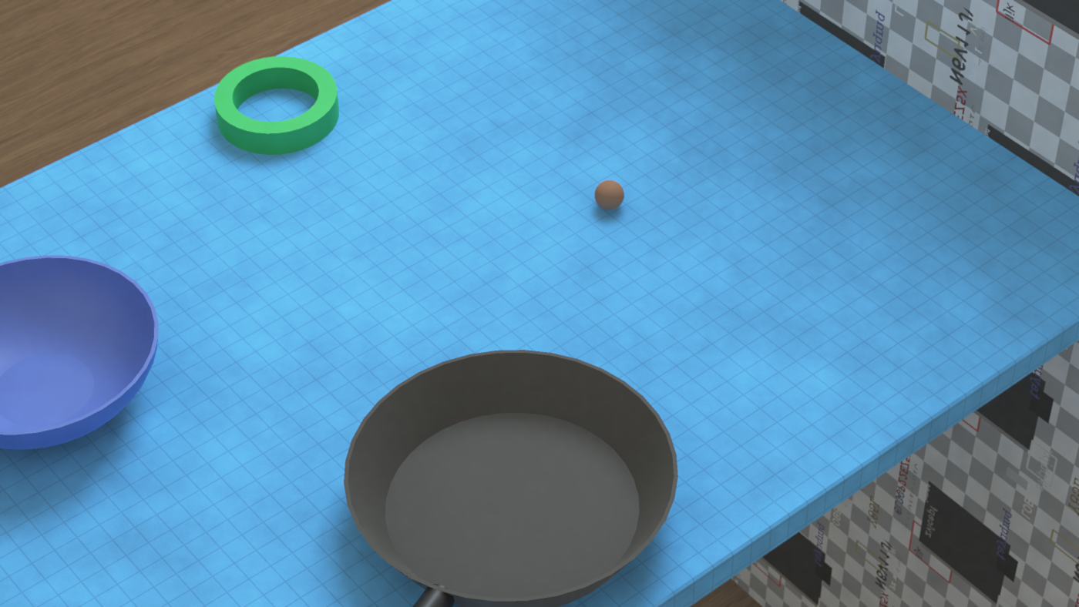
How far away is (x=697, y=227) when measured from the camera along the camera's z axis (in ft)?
5.928

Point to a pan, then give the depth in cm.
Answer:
(510, 478), 160.6 cm

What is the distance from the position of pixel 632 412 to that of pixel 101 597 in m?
0.407

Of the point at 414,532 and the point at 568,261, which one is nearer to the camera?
the point at 414,532

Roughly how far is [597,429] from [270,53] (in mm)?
1894

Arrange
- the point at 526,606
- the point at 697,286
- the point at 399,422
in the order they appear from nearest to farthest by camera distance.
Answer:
the point at 526,606, the point at 399,422, the point at 697,286

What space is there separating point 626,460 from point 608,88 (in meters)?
0.450

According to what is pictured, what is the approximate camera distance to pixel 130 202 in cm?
184.1

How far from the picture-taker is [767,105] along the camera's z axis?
192.1 centimetres

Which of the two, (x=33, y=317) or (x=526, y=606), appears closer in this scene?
(x=526, y=606)

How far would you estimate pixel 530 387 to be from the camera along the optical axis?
1648 mm

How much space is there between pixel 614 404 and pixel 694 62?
45.9 centimetres

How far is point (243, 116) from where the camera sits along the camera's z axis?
188.2 cm

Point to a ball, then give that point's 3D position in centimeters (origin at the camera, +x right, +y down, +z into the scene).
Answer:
(609, 195), at (5.8, -9.0, 180.6)

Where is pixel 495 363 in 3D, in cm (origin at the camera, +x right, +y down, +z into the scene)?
(-3.3, 4.6, 164.4)

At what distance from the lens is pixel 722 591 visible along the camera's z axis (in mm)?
2629

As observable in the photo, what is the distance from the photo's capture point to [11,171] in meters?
3.210

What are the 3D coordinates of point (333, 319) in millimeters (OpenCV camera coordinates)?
(-165, 13, 1735)

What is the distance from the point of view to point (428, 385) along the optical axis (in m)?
1.632
